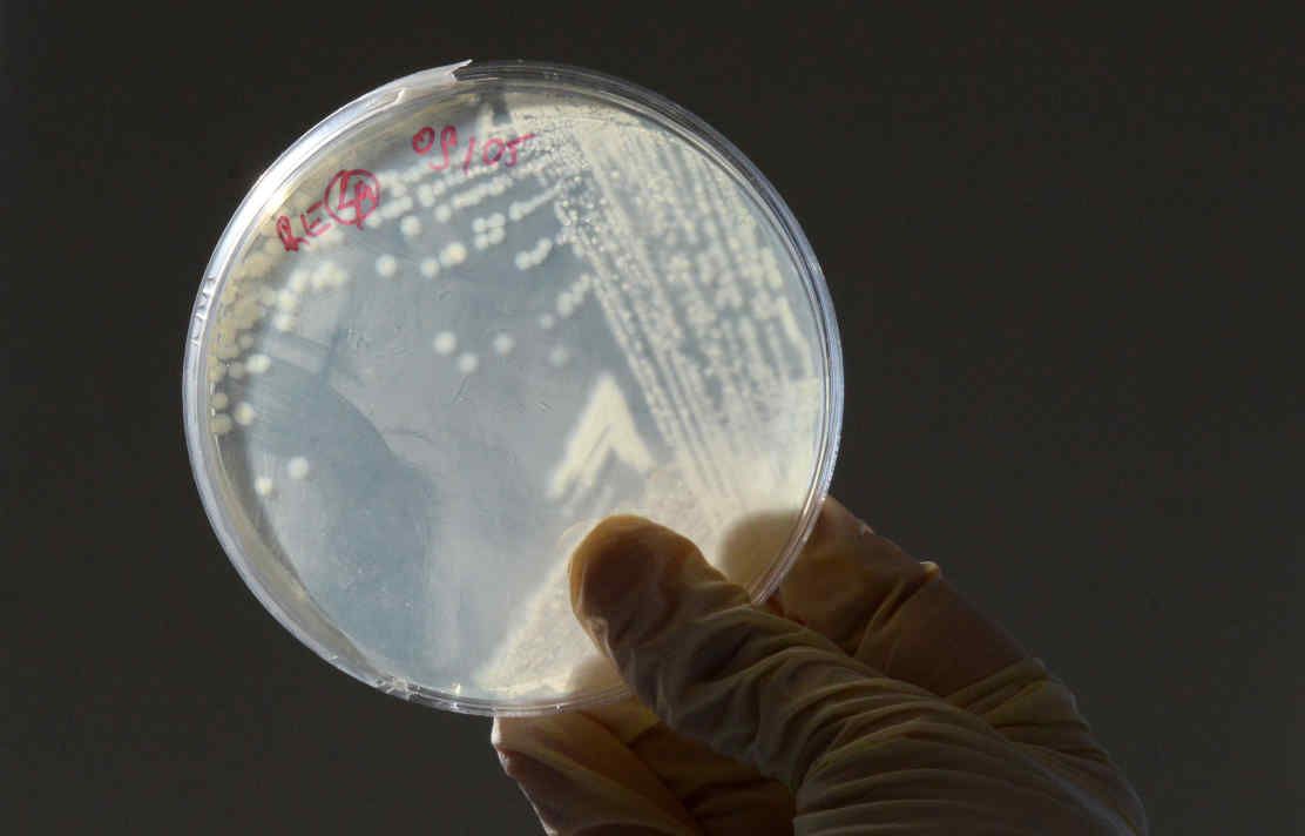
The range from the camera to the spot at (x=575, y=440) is 23.9 centimetres.
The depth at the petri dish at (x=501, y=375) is 23.7 centimetres.
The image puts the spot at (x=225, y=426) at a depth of 23.8 centimetres.
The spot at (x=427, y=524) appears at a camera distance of 23.8 centimetres.
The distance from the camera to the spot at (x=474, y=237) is 23.6 centimetres.
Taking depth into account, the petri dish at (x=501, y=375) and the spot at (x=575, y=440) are 1.4 centimetres apart.
